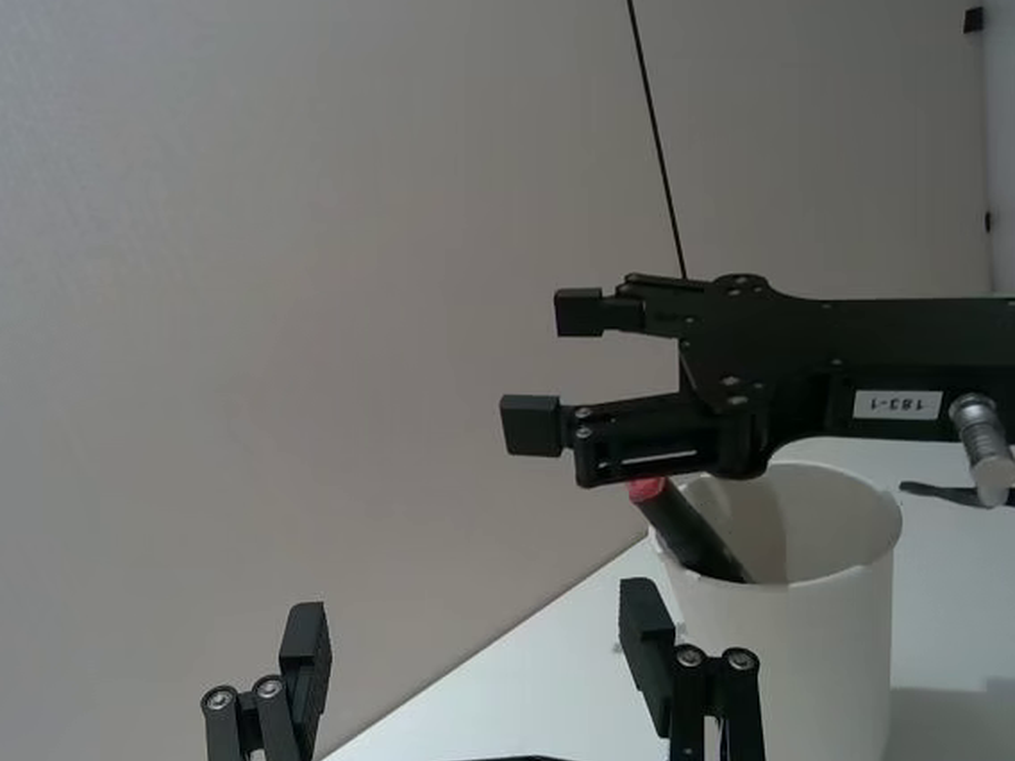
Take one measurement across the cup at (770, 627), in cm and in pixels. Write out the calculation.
True size ≈ 7.4 cm
Opposite edges: (685, 622), (890, 635)
Size in pixels = √((890 − 685)² + (635 − 622)²) = 205 px
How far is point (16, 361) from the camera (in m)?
0.286
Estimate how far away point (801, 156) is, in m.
0.511
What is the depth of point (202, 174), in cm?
31.3
